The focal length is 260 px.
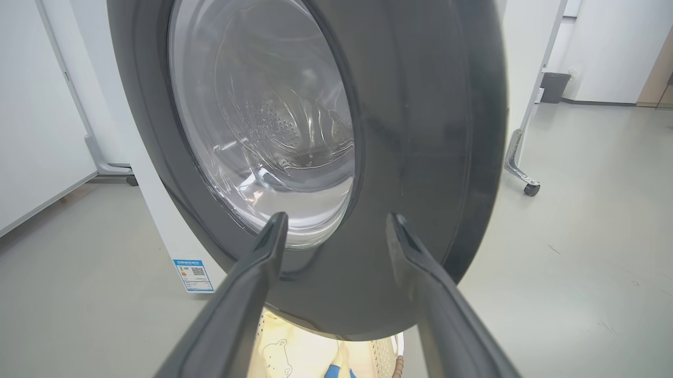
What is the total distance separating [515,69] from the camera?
3.186ft

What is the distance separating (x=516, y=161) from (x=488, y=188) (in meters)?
1.33

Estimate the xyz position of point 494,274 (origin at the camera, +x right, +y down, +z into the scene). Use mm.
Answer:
(427, 247, 688)

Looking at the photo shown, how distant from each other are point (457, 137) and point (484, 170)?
0.02m

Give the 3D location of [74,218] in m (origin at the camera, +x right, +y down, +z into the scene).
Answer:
(-0.936, 0.128, 0.894)

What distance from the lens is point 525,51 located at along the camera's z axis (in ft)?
3.10

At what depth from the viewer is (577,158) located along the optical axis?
4.493 ft

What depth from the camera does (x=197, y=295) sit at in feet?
2.05

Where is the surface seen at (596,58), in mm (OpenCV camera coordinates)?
(2566, -1228, 2406)

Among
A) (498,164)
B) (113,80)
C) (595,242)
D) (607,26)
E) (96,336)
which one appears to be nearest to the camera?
(498,164)

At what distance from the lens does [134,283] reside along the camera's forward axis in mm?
658

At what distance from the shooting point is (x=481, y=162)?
0.12m

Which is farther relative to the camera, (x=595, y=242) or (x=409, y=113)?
(x=595, y=242)

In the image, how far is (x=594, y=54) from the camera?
239.7cm

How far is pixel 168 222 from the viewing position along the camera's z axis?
49.5 cm

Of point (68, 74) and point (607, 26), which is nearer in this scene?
point (68, 74)

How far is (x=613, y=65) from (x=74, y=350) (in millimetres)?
4067

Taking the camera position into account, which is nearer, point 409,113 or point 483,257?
point 409,113

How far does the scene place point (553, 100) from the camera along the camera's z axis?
2725 millimetres

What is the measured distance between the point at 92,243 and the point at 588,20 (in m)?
3.88

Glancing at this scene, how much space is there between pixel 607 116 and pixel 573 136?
3.305 feet

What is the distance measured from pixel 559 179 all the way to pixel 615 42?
2388 mm

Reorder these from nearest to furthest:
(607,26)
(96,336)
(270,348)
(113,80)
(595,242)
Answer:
1. (113,80)
2. (270,348)
3. (96,336)
4. (595,242)
5. (607,26)
